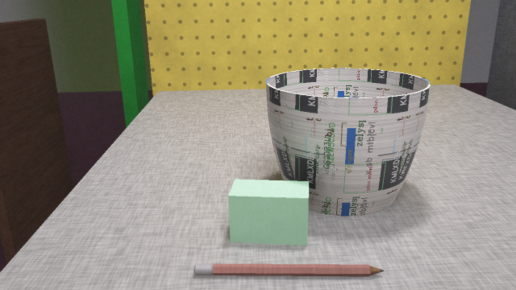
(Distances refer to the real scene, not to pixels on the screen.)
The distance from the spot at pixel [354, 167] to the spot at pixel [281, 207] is 7.0 cm.
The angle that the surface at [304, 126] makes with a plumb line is 4°.
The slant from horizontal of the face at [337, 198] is 73°.
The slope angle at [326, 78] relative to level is 89°.
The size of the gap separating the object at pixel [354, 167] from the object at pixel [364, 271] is 7.8 cm.
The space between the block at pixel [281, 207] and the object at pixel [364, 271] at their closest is 3.5 cm.
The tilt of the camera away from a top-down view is 71°.
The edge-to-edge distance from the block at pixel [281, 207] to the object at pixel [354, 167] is 1.2 cm.
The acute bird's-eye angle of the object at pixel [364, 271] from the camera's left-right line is 2°.
